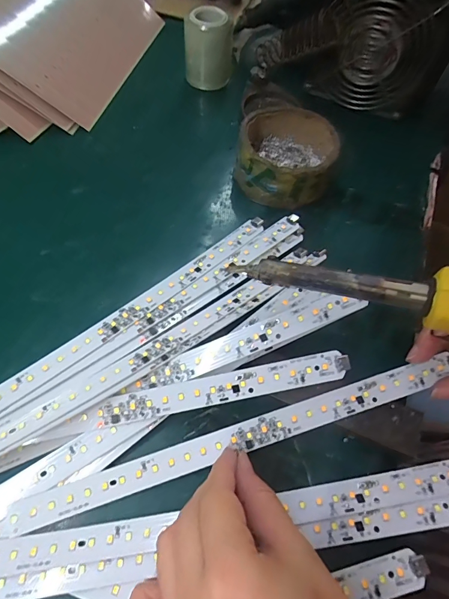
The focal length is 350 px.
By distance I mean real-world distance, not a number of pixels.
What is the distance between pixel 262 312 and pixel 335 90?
28.8 cm

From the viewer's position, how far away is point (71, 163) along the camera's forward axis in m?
0.333

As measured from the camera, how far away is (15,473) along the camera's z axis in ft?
0.663

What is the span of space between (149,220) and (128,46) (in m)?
0.246

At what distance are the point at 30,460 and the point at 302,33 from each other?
0.405 meters

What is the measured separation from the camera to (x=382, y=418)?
0.225 meters

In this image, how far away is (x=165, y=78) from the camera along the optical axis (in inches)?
16.16

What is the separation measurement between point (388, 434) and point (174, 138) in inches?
12.95

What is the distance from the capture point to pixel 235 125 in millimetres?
367

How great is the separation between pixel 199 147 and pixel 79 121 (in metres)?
0.123

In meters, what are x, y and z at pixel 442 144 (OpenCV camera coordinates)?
(0.436, -0.310, 0.713)

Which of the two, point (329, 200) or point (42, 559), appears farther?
point (329, 200)

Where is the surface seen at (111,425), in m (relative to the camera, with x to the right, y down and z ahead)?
(-0.069, 0.077, 0.212)

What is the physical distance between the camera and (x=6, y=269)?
27.3 centimetres

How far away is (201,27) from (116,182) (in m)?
0.179

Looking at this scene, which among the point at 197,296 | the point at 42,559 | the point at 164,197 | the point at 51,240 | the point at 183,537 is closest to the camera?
the point at 183,537

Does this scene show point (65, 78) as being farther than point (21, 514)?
Yes

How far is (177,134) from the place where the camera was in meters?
0.367

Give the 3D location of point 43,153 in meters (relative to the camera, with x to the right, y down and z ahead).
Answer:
(-0.175, -0.141, 0.333)

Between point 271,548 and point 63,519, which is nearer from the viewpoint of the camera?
point 271,548

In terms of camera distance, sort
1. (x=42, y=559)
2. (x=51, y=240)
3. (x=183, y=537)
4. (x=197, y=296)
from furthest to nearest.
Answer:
(x=51, y=240)
(x=197, y=296)
(x=42, y=559)
(x=183, y=537)

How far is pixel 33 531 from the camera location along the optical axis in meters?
0.190

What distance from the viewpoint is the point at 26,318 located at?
25.7 cm
